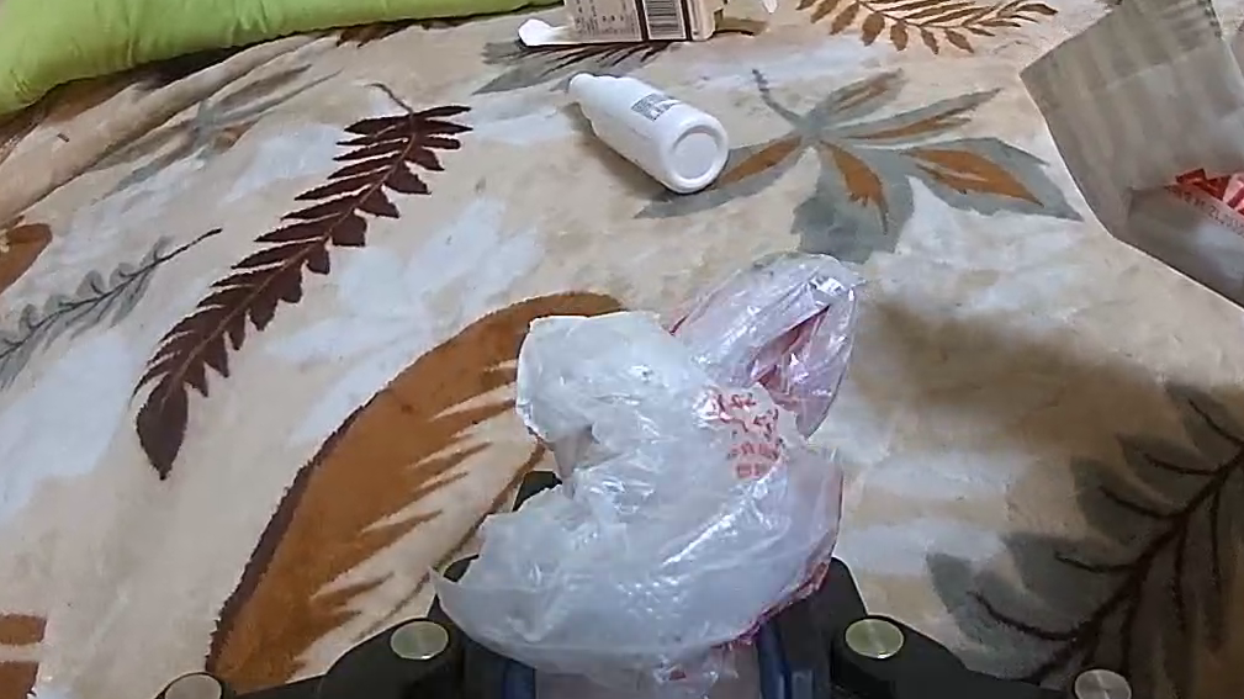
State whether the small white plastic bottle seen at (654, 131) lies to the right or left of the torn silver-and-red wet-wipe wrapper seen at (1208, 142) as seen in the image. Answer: left
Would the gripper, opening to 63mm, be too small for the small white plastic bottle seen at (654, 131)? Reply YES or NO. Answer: NO
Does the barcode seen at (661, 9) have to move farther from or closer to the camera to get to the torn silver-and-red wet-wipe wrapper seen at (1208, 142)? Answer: closer
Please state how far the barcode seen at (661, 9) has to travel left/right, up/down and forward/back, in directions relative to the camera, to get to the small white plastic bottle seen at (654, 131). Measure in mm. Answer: 5 to the left, 97 down and 126 back
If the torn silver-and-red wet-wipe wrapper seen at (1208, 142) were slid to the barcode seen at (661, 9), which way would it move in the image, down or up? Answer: up
